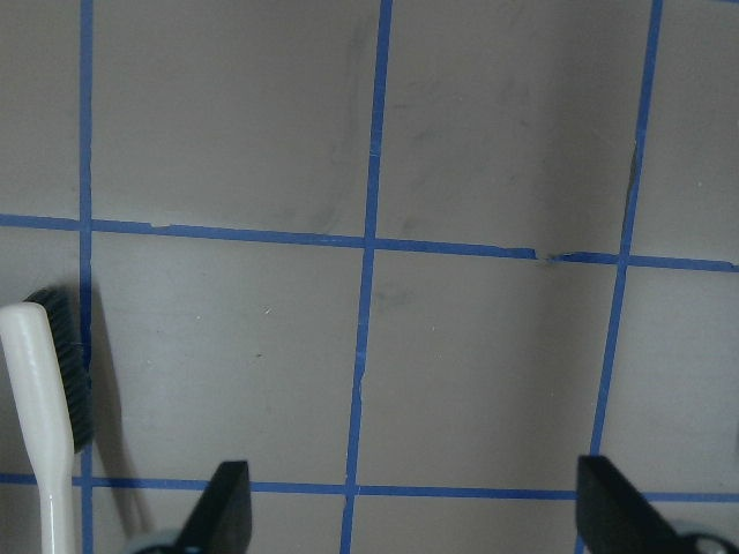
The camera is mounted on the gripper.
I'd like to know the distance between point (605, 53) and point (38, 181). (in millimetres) That's roughly 502 mm.
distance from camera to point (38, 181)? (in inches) Approximately 17.8 in.
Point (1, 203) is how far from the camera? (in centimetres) That's 45.3 cm.
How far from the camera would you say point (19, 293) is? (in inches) Estimated at 18.4 in.
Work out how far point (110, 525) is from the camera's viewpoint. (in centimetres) Roughly 50.7 cm.
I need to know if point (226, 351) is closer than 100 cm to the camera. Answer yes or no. Yes.
